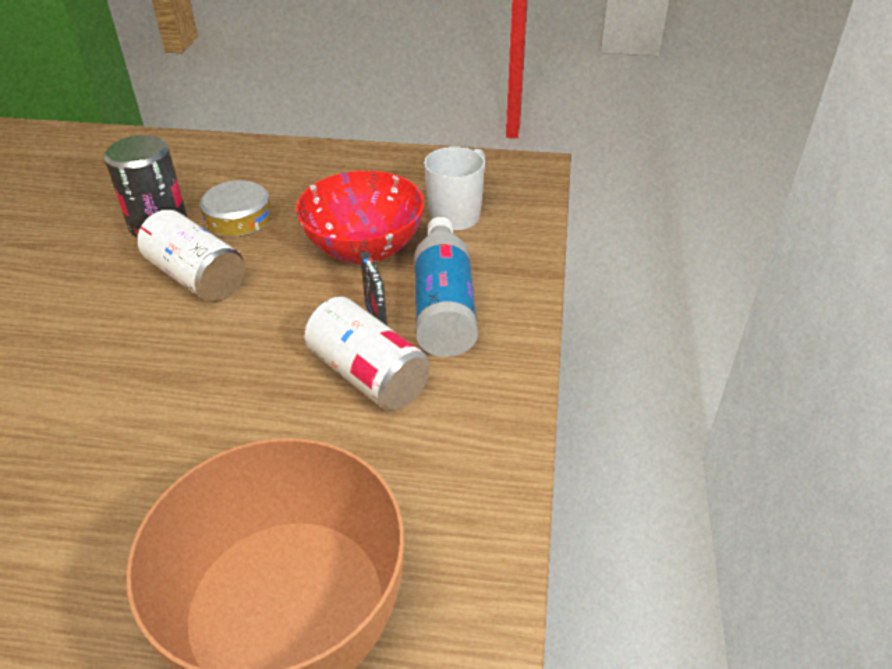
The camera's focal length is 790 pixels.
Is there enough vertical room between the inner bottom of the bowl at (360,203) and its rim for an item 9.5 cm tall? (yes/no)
No.

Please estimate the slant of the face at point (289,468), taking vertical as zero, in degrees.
9 degrees.

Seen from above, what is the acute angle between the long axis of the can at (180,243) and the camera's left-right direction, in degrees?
42 degrees.

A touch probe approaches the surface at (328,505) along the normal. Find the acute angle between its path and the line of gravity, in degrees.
71 degrees.

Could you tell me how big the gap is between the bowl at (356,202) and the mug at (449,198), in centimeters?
2.0 cm.

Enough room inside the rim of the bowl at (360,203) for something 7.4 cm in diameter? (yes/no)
Yes.

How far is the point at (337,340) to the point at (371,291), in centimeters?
8.8 cm.

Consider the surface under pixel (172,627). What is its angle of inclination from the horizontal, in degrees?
71 degrees.

